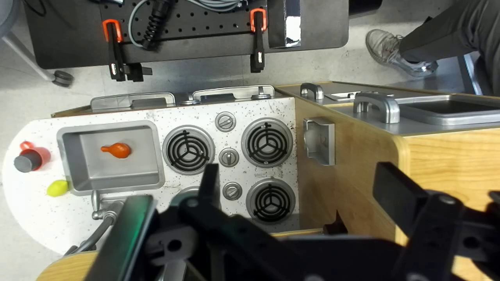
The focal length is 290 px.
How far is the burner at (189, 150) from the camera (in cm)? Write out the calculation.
Physical size ≈ 12.8 cm
Endpoints: (163, 150), (214, 150)
Size in pixels = 214 − 163 = 51 px
Distance from the camera = focal length × physical size ÷ size in pixels = 290 × 12.8 ÷ 51 = 72.8 cm
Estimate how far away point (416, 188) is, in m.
0.128
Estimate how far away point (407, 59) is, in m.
1.095
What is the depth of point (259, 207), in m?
0.788
